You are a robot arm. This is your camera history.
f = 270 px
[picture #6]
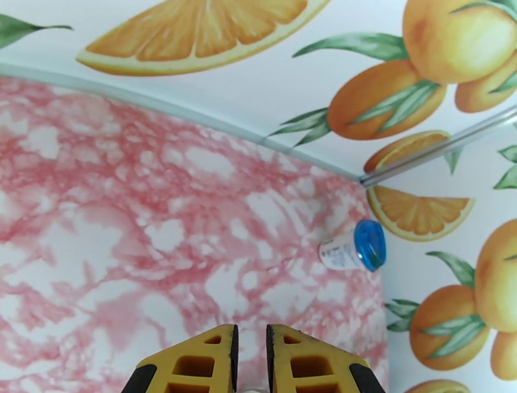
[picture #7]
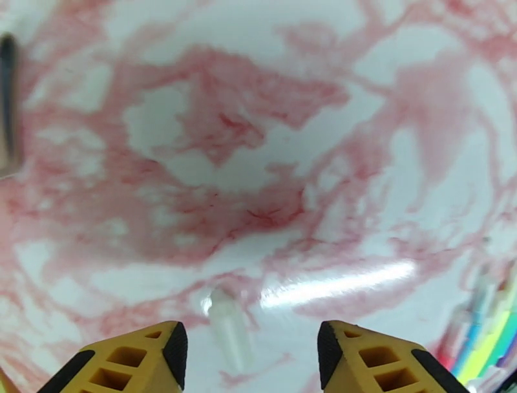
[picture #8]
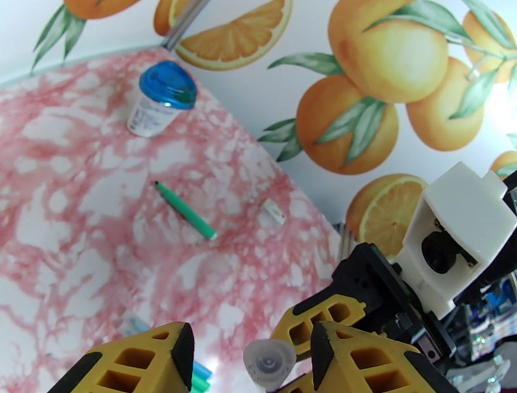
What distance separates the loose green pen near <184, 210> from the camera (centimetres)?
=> 39.5 centimeters
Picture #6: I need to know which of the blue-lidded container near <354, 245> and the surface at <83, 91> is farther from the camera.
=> the blue-lidded container near <354, 245>
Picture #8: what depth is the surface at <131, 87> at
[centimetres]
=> 45.4 centimeters
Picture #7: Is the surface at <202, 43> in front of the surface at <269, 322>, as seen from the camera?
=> yes
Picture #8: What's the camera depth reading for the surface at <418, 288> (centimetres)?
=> 13.4 centimeters
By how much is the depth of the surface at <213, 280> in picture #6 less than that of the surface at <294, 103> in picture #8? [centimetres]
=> 31.6 centimeters
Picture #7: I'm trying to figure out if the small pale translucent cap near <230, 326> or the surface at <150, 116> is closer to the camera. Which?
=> the surface at <150, 116>
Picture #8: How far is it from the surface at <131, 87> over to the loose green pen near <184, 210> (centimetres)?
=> 27.4 centimeters
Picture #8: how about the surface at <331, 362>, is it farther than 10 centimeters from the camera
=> no
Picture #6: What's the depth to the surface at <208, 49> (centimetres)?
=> 30.4 centimeters
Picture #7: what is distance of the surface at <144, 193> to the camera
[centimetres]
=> 10.6 centimeters
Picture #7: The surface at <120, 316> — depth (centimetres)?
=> 12.3 centimeters
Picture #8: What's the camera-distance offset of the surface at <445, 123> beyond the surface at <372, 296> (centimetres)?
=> 38.6 centimeters
